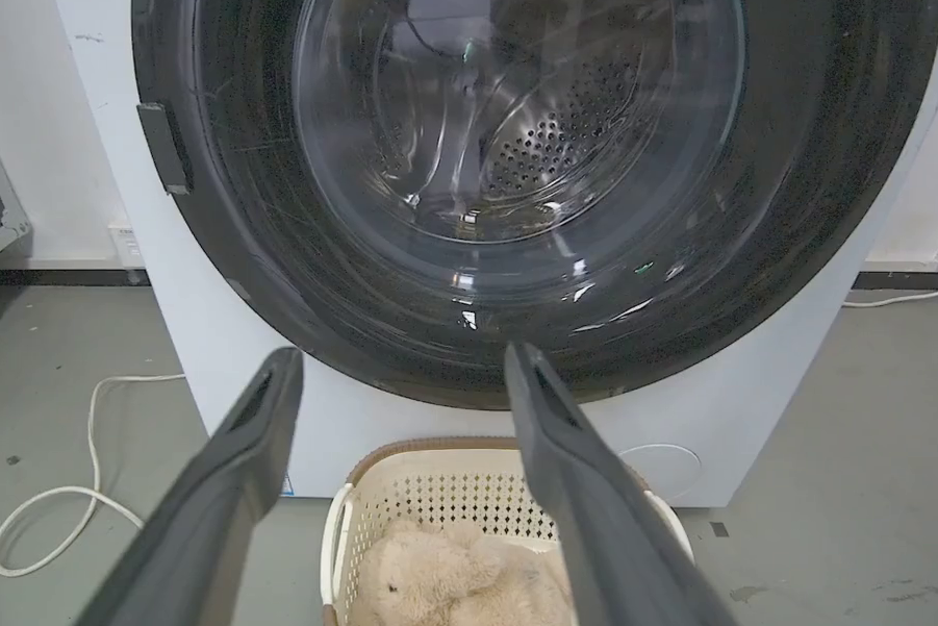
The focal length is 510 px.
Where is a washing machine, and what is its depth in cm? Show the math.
Location: (452, 159)
Edges: (136, 237), (872, 237)
Apparent size = 872 - 136 = 736 px
Real size ≈ 59.3 cm
Depth = focal length · real size / apparent size = 510 · 59.3 / 736 = 41.1 cm
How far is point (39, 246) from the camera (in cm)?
109.7
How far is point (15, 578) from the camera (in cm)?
59.6
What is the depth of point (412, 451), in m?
0.538
